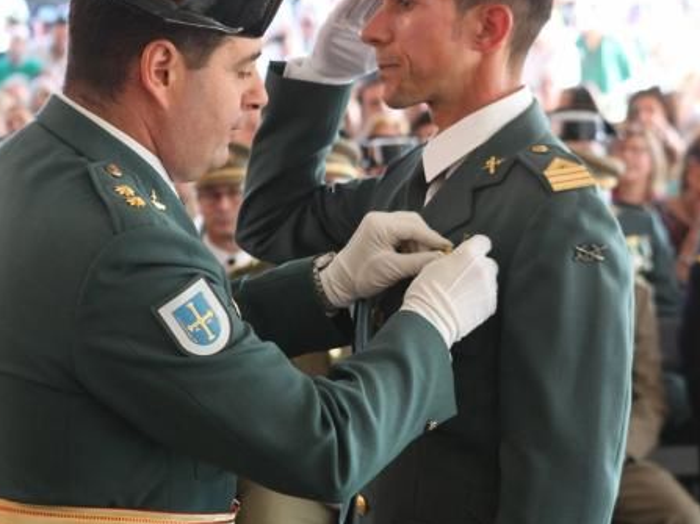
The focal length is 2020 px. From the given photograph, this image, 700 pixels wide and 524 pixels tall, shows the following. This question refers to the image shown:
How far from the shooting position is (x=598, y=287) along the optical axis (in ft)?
7.52

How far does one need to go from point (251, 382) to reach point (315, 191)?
2.47 ft

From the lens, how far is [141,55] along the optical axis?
2170 millimetres

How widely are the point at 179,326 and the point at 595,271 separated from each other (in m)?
0.53

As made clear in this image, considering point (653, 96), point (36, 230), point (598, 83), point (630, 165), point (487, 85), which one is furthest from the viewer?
point (598, 83)

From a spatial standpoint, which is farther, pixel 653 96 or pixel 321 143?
pixel 653 96

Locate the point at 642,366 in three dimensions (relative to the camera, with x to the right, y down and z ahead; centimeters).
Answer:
(76, 27, 525)

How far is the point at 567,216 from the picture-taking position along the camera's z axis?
2312 millimetres

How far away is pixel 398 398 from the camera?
2129 mm

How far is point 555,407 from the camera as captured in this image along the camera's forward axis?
7.43 ft

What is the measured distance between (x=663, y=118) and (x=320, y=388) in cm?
763

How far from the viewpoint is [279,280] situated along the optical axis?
2579mm

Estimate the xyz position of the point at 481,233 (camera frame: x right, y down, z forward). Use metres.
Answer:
(0.15, -0.03, 2.37)

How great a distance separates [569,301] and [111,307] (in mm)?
538

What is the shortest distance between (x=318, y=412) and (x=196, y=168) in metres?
0.34

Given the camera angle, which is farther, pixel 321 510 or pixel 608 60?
pixel 608 60

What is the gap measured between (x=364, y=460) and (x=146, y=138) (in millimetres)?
427

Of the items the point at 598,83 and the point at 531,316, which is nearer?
the point at 531,316

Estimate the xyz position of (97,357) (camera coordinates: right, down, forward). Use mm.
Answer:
(-252, 96, 2040)

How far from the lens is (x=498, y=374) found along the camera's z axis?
7.63ft

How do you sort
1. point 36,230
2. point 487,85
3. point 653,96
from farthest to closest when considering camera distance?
1. point 653,96
2. point 487,85
3. point 36,230

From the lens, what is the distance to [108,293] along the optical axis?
2043mm

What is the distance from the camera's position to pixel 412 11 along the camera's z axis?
2.45m
